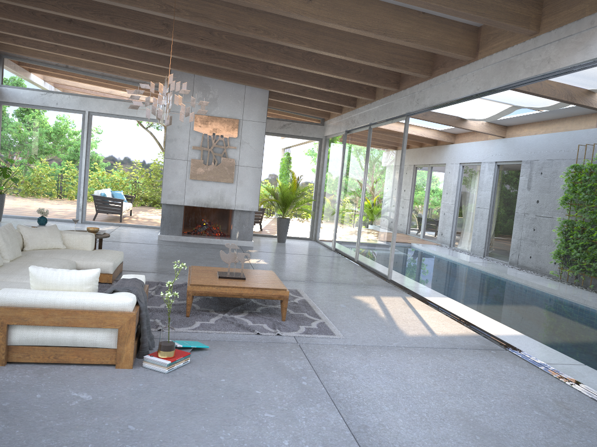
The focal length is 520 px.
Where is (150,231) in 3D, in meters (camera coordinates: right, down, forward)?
(-3.48, 0.19, 12.19)

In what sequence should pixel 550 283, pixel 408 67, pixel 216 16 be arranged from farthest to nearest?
pixel 550 283 → pixel 408 67 → pixel 216 16

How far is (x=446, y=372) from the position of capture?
14.3 ft

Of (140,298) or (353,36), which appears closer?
(140,298)

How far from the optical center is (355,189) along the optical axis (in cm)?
1088

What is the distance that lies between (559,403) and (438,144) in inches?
531

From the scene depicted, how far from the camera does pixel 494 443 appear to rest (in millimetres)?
3160

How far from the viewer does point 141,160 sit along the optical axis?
12656 mm

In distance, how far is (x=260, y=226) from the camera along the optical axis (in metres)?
13.4

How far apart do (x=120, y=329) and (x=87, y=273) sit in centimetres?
51

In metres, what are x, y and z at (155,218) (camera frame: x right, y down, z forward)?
(-3.56, -0.12, 12.84)

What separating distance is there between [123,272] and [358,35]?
15.0 ft

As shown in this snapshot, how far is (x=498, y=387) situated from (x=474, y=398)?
1.32 feet

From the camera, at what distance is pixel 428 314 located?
6.46 m

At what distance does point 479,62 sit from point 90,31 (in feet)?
20.4

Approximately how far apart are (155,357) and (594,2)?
15.0ft

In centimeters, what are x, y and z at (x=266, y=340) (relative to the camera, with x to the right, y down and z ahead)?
(-29, 108, 477)

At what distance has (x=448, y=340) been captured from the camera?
534 centimetres

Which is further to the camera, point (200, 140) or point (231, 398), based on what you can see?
point (200, 140)

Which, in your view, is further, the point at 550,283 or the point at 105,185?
the point at 105,185

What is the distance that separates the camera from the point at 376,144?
9784 millimetres

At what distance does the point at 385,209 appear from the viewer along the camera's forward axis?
9.10m

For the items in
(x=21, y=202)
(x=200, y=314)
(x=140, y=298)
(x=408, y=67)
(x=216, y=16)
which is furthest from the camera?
(x=21, y=202)
